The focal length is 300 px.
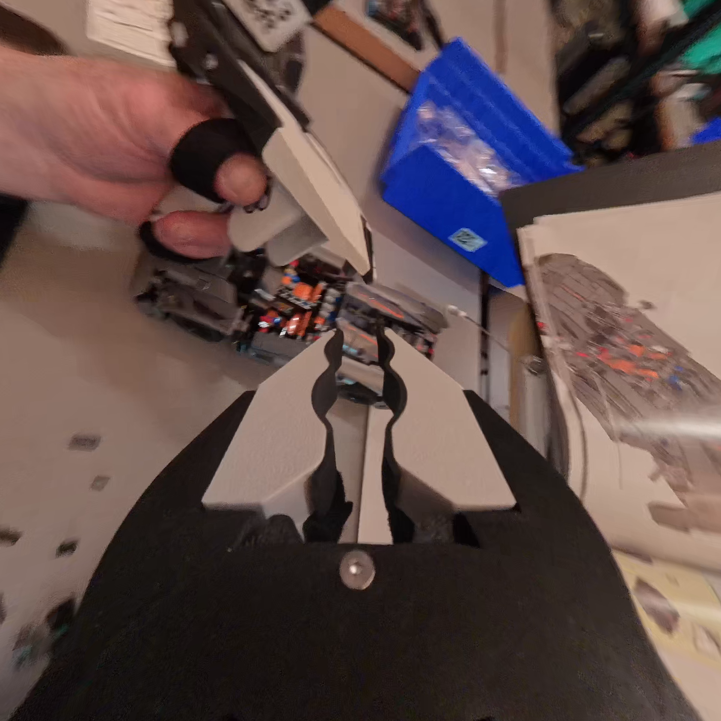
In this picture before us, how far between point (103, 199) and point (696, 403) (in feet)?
1.150

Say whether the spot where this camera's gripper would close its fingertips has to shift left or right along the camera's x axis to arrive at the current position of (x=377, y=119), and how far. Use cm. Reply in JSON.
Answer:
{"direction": "right", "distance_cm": 2.5}

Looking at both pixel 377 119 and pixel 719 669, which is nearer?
pixel 719 669

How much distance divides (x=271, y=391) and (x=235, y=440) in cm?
2.0

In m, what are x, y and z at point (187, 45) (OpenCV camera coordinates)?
(-0.069, -0.126, 0.121)

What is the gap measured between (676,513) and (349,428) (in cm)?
24.8

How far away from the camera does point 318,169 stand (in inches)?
5.04

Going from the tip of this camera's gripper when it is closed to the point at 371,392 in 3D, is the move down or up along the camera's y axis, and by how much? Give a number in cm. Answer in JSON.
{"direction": "down", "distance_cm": 4.7}

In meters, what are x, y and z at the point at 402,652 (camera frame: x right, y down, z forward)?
(0.006, 0.040, 0.041)

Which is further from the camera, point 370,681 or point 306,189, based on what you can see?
point 306,189

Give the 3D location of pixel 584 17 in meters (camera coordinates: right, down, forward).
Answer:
(2.268, -3.480, 3.068)

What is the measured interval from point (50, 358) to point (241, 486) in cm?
26.7

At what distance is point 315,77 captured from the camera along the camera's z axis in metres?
0.405

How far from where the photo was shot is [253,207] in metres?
0.145

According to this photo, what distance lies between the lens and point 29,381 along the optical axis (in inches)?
8.73

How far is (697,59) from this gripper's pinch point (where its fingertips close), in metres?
3.000

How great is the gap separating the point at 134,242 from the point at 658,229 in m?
0.426

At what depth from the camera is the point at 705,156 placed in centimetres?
24.9

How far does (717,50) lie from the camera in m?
1.714

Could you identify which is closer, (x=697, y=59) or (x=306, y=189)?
(x=306, y=189)

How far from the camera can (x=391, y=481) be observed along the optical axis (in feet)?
0.256

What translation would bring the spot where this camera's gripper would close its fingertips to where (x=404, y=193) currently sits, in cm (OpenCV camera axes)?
(5.7, -20.2, 24.0)

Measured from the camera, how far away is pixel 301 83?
39.3 centimetres

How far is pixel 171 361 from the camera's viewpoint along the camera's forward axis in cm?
26.6

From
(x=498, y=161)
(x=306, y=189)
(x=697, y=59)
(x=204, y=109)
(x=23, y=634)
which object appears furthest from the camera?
(x=697, y=59)

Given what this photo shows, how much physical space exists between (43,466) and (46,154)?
0.202 m

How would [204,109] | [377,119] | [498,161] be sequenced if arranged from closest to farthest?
[204,109] → [377,119] → [498,161]
